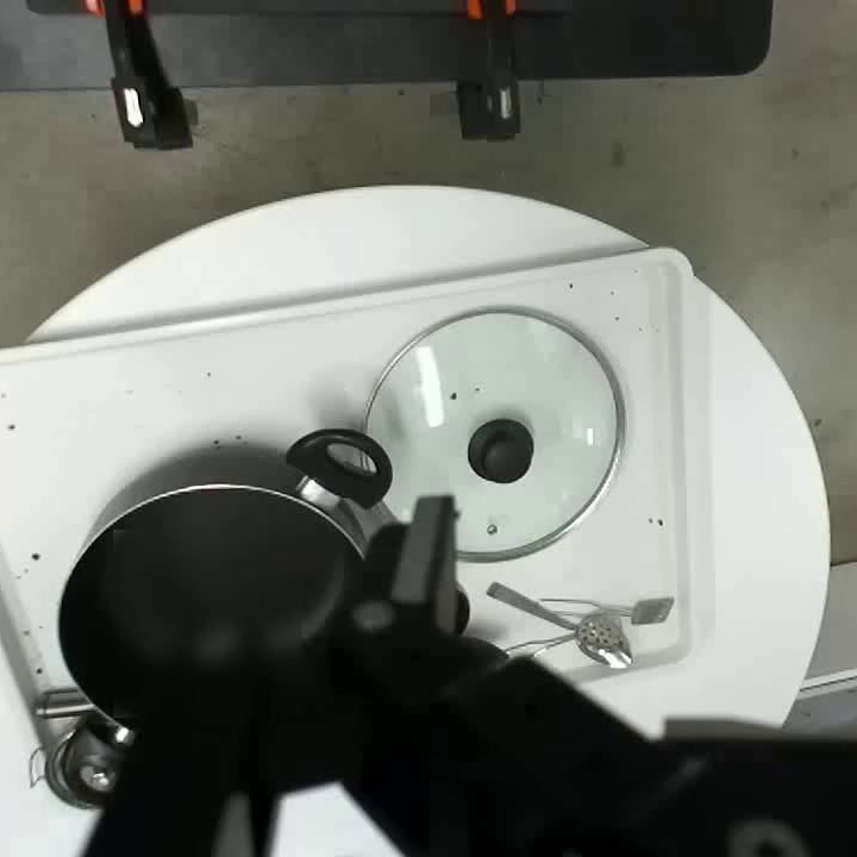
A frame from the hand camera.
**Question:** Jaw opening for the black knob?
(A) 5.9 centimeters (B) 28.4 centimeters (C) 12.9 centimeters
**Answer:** A

